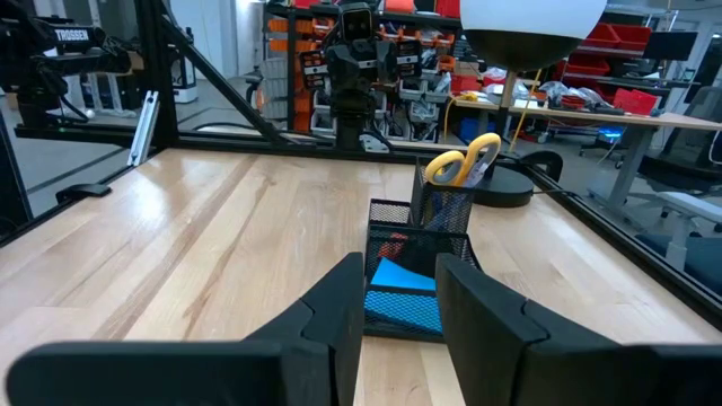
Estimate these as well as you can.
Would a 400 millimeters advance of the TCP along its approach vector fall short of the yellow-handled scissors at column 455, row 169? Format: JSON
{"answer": false}
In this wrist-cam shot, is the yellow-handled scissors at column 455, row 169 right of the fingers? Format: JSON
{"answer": true}
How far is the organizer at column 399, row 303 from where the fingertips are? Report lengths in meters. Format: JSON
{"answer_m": 0.242}
